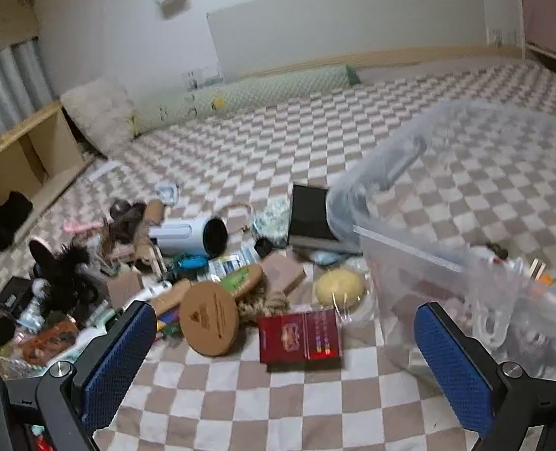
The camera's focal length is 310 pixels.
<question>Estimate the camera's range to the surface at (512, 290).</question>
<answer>4 inches.</answer>
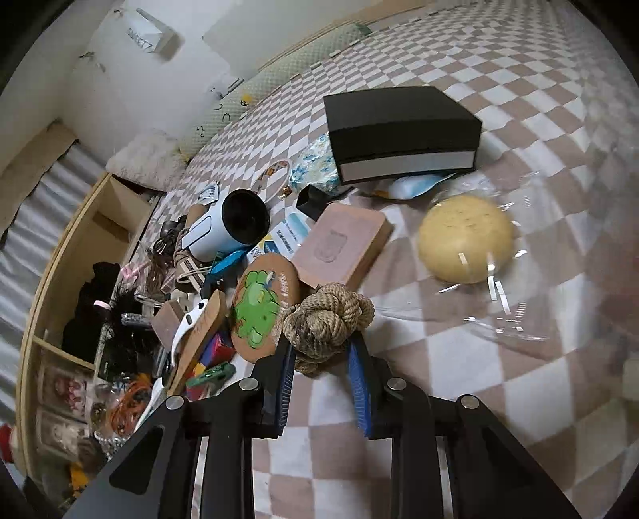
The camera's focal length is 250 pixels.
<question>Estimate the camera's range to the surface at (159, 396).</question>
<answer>10 inches.</answer>
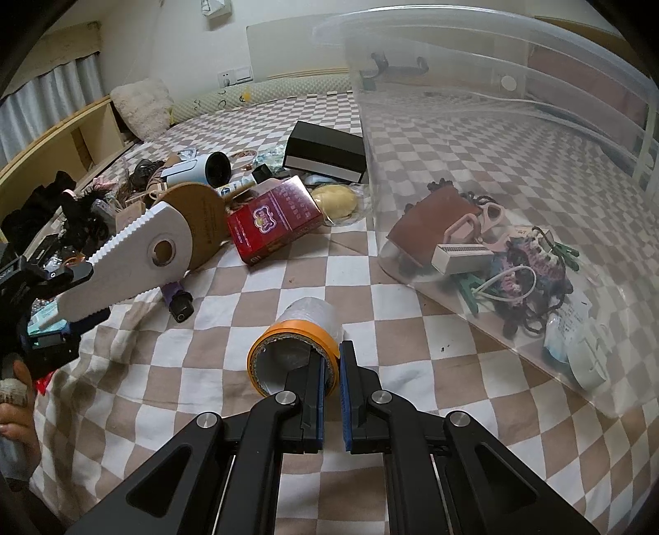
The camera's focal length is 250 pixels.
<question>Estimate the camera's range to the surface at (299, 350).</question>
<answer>5 inches.</answer>
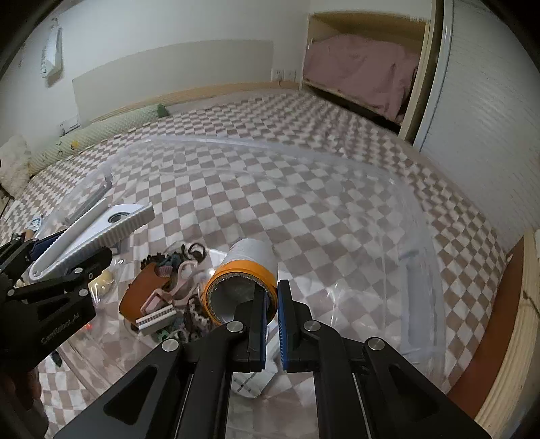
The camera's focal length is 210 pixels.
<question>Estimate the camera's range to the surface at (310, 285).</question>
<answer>13 inches.</answer>
